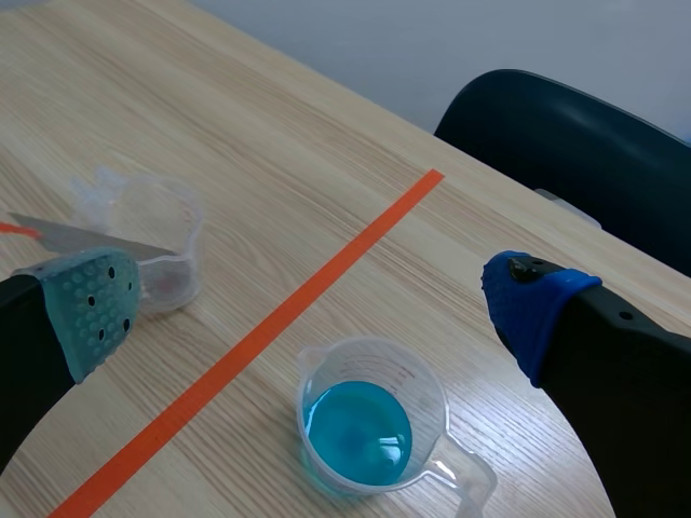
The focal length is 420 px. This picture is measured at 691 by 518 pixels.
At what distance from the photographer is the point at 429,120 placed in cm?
118.3

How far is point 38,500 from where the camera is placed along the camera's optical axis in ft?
0.891

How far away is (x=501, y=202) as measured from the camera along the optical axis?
51.7 centimetres

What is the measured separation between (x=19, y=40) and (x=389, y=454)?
717 millimetres

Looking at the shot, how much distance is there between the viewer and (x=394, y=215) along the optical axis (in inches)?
18.78

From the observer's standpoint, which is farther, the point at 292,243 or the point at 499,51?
the point at 499,51

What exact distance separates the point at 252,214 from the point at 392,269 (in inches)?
6.25

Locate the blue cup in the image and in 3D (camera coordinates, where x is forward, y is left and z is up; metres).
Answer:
(362, 433), at (0.317, -0.008, -0.133)

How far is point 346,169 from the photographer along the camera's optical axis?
513mm

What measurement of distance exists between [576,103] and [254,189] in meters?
0.439

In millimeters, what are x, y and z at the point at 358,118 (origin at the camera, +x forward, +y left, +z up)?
(582, -10, 191)

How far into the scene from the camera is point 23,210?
408mm

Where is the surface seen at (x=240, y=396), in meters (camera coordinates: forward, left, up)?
(0.330, 0.088, -0.110)

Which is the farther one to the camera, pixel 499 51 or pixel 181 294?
pixel 499 51

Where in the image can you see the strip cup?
[157, 243]

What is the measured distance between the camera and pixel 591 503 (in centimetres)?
32.0

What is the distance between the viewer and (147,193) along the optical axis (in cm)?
35.5

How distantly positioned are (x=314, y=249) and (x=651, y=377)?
1.233 feet
